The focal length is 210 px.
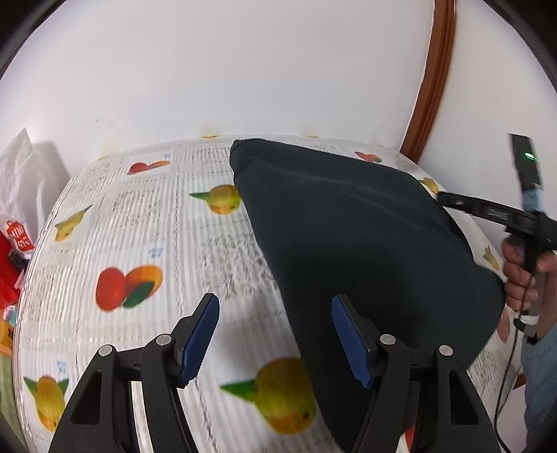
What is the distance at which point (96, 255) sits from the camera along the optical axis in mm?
186

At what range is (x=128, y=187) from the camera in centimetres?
27.4

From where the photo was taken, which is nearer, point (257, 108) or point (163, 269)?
point (163, 269)

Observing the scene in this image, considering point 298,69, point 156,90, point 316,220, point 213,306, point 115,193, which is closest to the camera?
point 213,306

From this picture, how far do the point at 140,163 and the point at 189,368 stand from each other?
0.39 meters

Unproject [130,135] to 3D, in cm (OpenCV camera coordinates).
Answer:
(-30.8, -22.6, 34.2)

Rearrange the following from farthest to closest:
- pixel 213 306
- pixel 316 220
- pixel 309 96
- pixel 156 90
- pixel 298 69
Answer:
1. pixel 309 96
2. pixel 298 69
3. pixel 156 90
4. pixel 316 220
5. pixel 213 306

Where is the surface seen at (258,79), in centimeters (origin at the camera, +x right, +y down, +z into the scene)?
(-3.3, -33.7, 35.7)

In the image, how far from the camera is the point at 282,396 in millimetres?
130

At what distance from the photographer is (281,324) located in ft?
0.56

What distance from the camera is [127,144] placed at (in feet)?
1.15

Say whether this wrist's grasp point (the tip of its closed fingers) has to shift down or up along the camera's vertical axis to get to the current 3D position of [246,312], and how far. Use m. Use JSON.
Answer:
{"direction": "down", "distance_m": 0.026}

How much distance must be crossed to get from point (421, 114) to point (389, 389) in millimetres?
738

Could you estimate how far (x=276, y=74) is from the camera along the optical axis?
0.36 meters

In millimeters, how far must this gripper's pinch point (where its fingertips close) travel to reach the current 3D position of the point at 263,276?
73

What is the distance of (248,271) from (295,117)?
0.41 meters

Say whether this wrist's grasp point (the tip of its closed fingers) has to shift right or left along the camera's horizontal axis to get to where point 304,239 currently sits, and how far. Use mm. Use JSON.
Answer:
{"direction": "right", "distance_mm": 24}

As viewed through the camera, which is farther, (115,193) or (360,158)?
(360,158)

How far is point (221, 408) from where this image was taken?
0.12m

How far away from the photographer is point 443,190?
16.56 inches

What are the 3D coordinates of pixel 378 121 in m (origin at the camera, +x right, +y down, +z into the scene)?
(0.304, -0.351, 0.504)

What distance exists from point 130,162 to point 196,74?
21.6 centimetres

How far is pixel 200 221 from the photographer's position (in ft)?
0.79

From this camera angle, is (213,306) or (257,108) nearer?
(213,306)

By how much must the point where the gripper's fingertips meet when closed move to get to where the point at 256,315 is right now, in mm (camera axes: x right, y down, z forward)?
(-15, 29, 44)

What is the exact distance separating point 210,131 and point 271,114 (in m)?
0.14

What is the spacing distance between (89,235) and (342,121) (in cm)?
59.3
